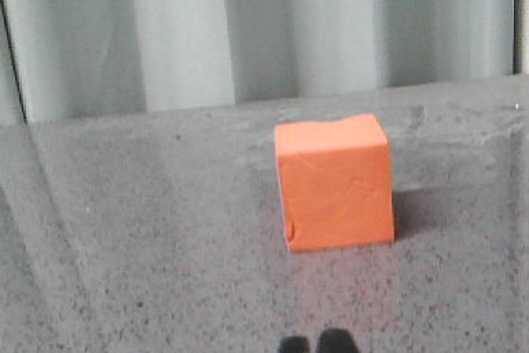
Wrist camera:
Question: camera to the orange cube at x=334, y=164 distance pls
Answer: That's 35.5 cm.

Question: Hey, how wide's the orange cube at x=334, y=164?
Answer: I'd say 5.9 cm.

